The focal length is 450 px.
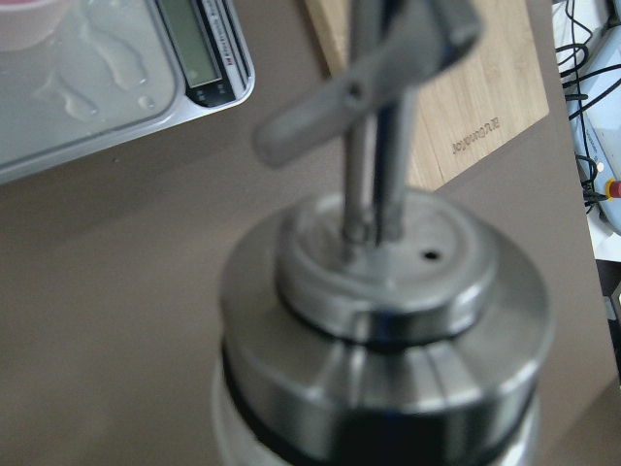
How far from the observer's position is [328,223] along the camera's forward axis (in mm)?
143

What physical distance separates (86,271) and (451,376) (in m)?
0.23

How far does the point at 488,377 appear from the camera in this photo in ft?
0.43

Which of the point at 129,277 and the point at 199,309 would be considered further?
the point at 199,309

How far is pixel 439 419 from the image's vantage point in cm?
12.0

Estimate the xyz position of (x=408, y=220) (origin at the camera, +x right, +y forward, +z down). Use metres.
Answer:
(0.031, 0.145, -0.003)

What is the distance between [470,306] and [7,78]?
0.22 metres

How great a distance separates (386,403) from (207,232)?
0.21 metres

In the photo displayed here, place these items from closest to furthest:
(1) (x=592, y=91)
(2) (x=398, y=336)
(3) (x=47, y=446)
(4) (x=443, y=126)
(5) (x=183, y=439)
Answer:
(2) (x=398, y=336) < (3) (x=47, y=446) < (5) (x=183, y=439) < (4) (x=443, y=126) < (1) (x=592, y=91)

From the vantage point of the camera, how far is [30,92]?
214 millimetres

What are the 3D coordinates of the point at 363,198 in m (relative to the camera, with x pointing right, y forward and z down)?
(0.014, 0.123, -0.009)

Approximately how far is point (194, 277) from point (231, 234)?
3.8cm

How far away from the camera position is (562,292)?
0.54 metres

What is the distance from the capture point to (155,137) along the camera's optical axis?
28.3 centimetres

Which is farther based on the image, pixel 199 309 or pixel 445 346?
pixel 199 309

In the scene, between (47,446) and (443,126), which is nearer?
(47,446)

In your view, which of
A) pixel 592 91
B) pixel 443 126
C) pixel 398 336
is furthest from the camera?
pixel 592 91

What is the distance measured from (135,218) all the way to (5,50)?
0.364 feet

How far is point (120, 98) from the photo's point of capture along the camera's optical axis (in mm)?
236

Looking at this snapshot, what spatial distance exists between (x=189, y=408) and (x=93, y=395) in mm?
63

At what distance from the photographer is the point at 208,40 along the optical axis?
0.27 meters

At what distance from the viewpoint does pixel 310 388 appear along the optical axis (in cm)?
11.6

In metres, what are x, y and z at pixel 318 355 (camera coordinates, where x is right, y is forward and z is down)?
(0.002, 0.122, 0.034)
